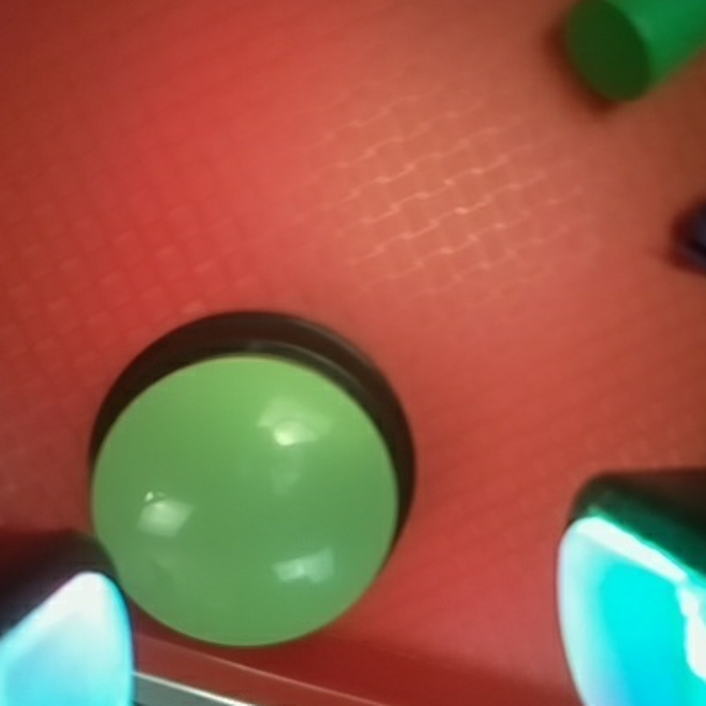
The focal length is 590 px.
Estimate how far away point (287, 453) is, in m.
0.128
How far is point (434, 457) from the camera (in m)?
0.167
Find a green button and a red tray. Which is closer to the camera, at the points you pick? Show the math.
Green button: at (245, 480), depth ≈ 12.8 cm
Red tray: at (98, 134), depth ≈ 15.0 cm
Comparison: 12.8 < 15.0
Closer: green button
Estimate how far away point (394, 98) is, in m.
0.155
